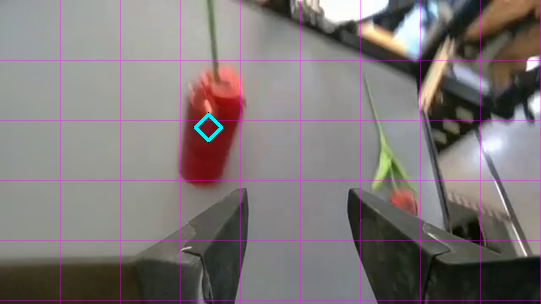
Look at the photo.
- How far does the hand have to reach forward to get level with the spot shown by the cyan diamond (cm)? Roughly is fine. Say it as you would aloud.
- Thirteen centimetres
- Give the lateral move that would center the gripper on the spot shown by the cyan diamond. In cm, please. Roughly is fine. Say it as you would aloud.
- Seven centimetres to the left
